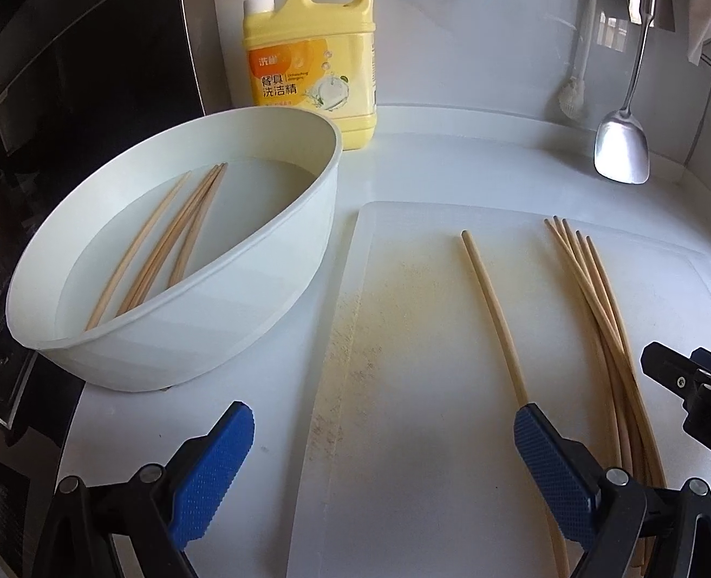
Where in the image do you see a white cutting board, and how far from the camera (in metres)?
(417,439), 0.136 metres

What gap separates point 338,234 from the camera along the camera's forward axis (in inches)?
9.99

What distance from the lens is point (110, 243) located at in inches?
9.86

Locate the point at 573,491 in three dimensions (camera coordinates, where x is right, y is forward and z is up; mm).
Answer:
(52, 57, -49)

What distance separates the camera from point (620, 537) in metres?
0.04

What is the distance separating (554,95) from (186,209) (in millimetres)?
459

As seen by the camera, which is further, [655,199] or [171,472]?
[655,199]

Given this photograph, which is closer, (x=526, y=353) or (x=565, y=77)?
(x=526, y=353)

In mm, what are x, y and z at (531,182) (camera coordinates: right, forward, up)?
(183, 304, 116)

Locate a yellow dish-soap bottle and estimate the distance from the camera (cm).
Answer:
[312,59], 27.8 cm

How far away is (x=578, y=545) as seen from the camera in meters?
0.09

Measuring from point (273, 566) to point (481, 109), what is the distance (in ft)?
1.61

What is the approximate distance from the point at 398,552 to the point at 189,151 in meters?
0.38

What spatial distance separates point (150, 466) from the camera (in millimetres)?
66

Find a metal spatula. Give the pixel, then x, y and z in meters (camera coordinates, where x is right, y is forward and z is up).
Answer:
(623,141), at (0.323, 0.280, 0.194)

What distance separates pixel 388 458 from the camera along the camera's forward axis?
0.431 feet

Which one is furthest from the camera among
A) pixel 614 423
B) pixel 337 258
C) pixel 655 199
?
pixel 655 199

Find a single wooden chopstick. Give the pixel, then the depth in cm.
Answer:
(493, 314), 17.8 cm

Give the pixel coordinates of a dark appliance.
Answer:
(60, 114)

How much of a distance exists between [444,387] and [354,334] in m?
0.06

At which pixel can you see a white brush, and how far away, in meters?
(574,92), 0.308 meters

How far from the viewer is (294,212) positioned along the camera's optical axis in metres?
0.15

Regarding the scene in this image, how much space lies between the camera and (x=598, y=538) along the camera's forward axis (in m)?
0.04
